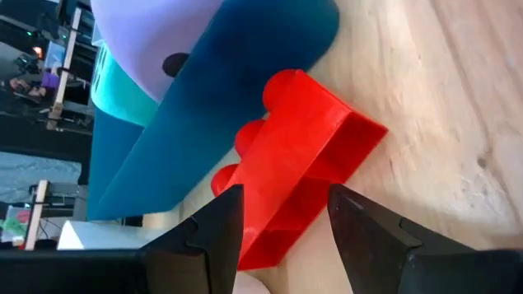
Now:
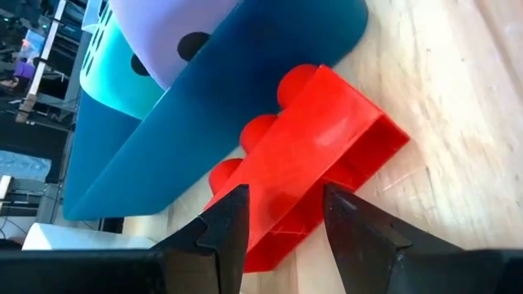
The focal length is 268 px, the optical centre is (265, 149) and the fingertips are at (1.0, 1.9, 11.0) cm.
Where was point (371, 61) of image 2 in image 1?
[343, 61]
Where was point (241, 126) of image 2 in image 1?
[235, 130]
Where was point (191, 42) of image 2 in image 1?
[174, 61]
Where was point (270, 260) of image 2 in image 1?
[271, 256]
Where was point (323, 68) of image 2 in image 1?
[299, 73]
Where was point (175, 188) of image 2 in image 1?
[181, 187]
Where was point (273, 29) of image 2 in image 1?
[246, 42]
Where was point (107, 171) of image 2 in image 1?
[119, 176]
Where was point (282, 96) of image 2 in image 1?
[267, 101]
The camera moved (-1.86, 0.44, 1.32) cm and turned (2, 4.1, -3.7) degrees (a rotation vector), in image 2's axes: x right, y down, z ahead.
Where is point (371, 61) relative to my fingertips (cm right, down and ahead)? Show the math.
Match in image 1: (343, 61)
Lens distortion: small
Without the rotation = (343, 61) rotated by (-2, -4.1, 3.7) degrees = (327, 77)
Parallax in x = 327 − 371 = -44 px
Pixels from centre = 327 − 265 = 62 px
Depth = (focal length × move right − pixels from centre × move ahead) ÷ parallax = (268 × (-1.86) − 62 × 1.32) ÷ (-44) = (-498.48 − 81.84) ÷ (-44) = -580.32 ÷ (-44) = 13.2 cm
Right of the camera = (x − centre x) × depth ÷ focal length = (371 − 265) × 13.2 ÷ 268 = 5.2 cm
Down from the camera = (y − centre y) × depth ÷ focal length = (61 − 149) × 13.2 ÷ 268 = -4.3 cm
Offset = (right, down, depth) − fingertips = (5.2, -4.3, 13.2) − (1.0, 1.9, 11.0) = (4.2, -6.2, 2.2) cm
Would closing now pinch that exact spot? no
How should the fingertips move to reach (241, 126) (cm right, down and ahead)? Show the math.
Match in image 1: (235, 130)
Lens distortion: small
Without the rotation = (235, 130) rotated by (-2, -4.1, 3.7) degrees = (216, 137)
Parallax in x = 216 − 241 = -25 px
Pixels from centre = 216 − 265 = -49 px
Depth = (focal length × move right − pixels from centre × move ahead) ÷ parallax = (268 × (-1.86) − (-49) × 1.32) ÷ (-25) = (-498.48 − (-64.68)) ÷ (-25) = -433.8 ÷ (-25) = 17.4 cm
Right of the camera = (x − centre x) × depth ÷ focal length = (241 − 265) × 17.4 ÷ 268 = -1.6 cm
Down from the camera = (y − centre y) × depth ÷ focal length = (126 − 149) × 17.4 ÷ 268 = -1.5 cm
Offset = (right, down, depth) − fingertips = (-1.6, -1.5, 17.4) − (1.0, 1.9, 11.0) = (-2.6, -3.4, 6.4) cm
Would closing now pinch that exact spot? no
